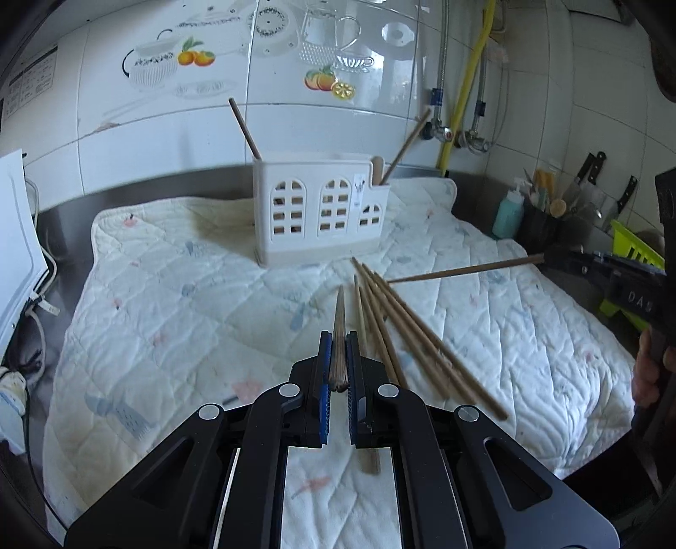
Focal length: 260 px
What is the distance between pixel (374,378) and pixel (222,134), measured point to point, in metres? 0.439 m
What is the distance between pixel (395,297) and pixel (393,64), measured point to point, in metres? 0.461 m
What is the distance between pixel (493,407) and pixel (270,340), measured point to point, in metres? 0.219 m
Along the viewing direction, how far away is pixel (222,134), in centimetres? 36.1 cm
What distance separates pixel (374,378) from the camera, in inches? 3.5 in
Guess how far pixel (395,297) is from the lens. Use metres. 0.307 m
